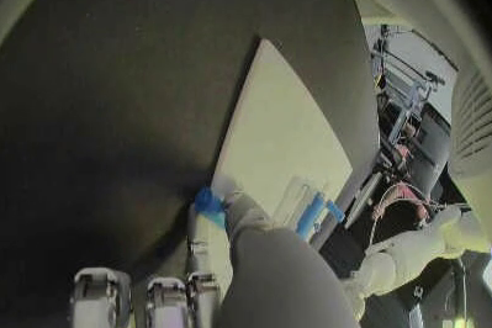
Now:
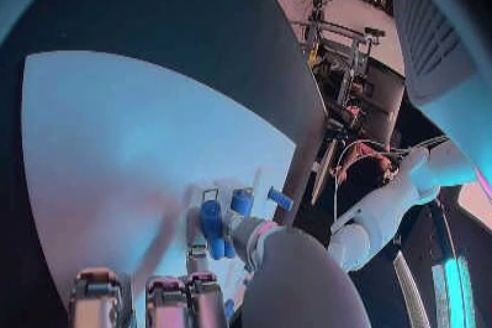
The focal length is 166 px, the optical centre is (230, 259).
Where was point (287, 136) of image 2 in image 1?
[347, 157]
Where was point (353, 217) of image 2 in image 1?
[386, 248]
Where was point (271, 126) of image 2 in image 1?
[343, 150]
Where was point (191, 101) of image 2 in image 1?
[314, 120]
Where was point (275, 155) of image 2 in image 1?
[338, 173]
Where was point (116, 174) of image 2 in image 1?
[271, 145]
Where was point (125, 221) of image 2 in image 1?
[261, 177]
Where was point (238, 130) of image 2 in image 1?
[327, 147]
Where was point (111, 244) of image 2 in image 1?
[248, 189]
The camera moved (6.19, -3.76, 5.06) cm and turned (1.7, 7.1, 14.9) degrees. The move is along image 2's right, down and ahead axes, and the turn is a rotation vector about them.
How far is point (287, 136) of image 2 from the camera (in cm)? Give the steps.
Same point in image 1: (347, 157)
Lens distortion: too large to triangulate
Estimated depth ≈ 25.0 cm
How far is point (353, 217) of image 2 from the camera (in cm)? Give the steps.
Same point in image 1: (386, 248)
Lens distortion: too large to triangulate
Estimated depth ≈ 33.9 cm
